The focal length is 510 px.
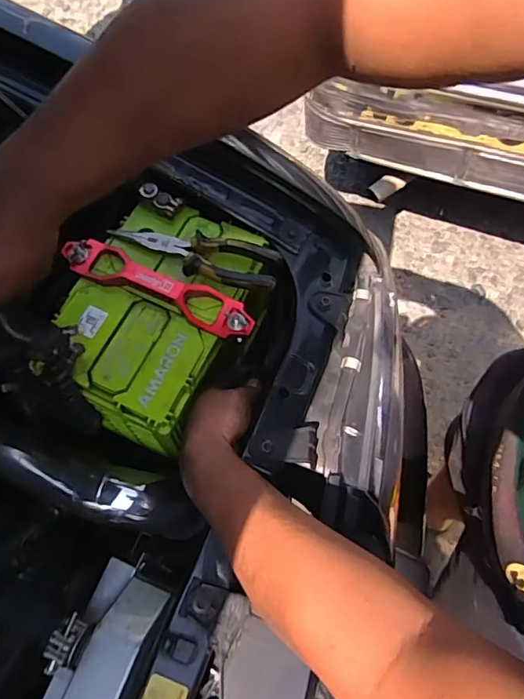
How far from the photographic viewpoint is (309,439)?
51.9 centimetres

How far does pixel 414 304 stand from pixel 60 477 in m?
1.316

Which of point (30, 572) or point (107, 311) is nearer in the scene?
point (107, 311)

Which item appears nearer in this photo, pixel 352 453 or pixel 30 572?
pixel 352 453

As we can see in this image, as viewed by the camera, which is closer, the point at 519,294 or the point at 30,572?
the point at 30,572

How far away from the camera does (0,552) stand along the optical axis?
607 mm

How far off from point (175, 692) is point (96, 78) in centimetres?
47.2

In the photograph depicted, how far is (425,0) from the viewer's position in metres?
0.220

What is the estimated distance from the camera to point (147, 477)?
1.858 feet

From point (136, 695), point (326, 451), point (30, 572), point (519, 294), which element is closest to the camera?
point (136, 695)

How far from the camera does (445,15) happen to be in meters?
0.221

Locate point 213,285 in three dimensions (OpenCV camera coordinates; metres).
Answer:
(-0.053, -0.069, 0.557)

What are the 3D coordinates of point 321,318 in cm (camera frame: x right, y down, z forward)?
(6.5, -3.5, 56.6)

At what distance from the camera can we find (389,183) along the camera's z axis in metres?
1.461

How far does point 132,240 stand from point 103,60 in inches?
11.60

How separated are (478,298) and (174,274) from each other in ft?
4.335

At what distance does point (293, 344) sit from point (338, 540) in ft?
0.750

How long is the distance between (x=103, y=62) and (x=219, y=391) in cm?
33.1

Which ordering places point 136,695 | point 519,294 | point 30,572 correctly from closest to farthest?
point 136,695, point 30,572, point 519,294

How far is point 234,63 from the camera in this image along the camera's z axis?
0.921 ft

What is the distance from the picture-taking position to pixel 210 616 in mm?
452

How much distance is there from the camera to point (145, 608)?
489 mm

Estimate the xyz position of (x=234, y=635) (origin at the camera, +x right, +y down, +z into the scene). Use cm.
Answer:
(-2.4, 25.1, 45.0)
